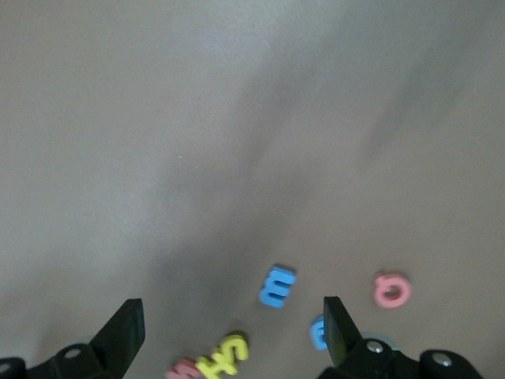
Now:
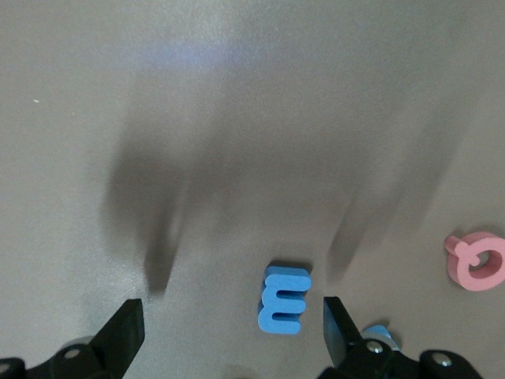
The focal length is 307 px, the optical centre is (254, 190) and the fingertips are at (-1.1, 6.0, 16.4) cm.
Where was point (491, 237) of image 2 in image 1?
[399, 277]
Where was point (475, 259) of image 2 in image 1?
[388, 288]
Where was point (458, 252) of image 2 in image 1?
[378, 282]
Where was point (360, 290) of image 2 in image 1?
[321, 292]
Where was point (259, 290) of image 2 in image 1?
[264, 277]
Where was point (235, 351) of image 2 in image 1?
[241, 311]
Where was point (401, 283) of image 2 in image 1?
[344, 293]
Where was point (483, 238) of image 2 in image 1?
[394, 277]
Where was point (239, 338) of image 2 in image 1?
[245, 303]
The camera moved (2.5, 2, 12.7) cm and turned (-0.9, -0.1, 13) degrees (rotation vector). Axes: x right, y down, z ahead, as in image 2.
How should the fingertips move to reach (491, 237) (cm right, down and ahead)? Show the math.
In image 1: (399, 277)
Lens distortion: small
Without the rotation = (399, 277) rotated by (0.9, 0.1, -13) degrees = (414, 237)
Shift in x = 414 - 491 = -77 px
Pixels from centre = 414 - 254 = 160 px
Depth = (focal length * move right - pixels from centre * move ahead) / shift = (307 * 2.5 - 160 * 12.7) / (-77) = (767.5 - 2032) / (-77) = -1264.5 / (-77) = 16.4 cm
Right of the camera ~ 12.9 cm
Down from the camera ~ 2.5 cm
From the fingertips = (right, down, depth) - fingertips = (12.9, 2.5, 16.4) - (-1.1, 6.0, 16.4) = (14.0, -3.5, 0.0) cm
Is that point where the fingertips would close? no
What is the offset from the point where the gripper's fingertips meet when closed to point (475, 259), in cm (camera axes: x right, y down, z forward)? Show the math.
In image 1: (388, 288)
Lens distortion: small
Without the rotation = (388, 288) rotated by (0.9, 0.1, -13) degrees = (406, 250)
Shift in x = 406 - 475 = -69 px
Pixels from centre = 406 - 254 = 152 px
Depth = (focal length * move right - pixels from centre * move ahead) / shift = (307 * 2.5 - 152 * 12.7) / (-69) = (767.5 - 1930.4) / (-69) = -1162.9 / (-69) = 16.9 cm
Right of the camera ~ 12.4 cm
Down from the camera ~ 3.8 cm
From the fingertips = (right, down, depth) - fingertips = (12.4, 3.8, 16.9) - (-1.1, 6.0, 16.4) = (13.5, -2.2, 0.5) cm
Is that point where the fingertips would close? no
